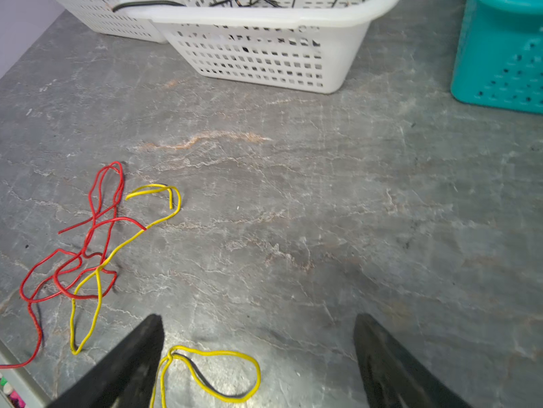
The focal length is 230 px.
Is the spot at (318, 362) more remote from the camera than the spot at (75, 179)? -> No
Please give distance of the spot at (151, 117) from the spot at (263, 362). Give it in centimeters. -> 30.3 cm
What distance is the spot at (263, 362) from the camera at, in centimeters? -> 18.3 cm
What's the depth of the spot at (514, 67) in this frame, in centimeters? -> 17.5 cm
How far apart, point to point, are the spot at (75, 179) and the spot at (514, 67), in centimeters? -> 45.9 cm
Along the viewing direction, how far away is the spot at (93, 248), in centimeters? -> 24.7 cm
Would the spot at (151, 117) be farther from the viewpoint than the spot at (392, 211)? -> Yes
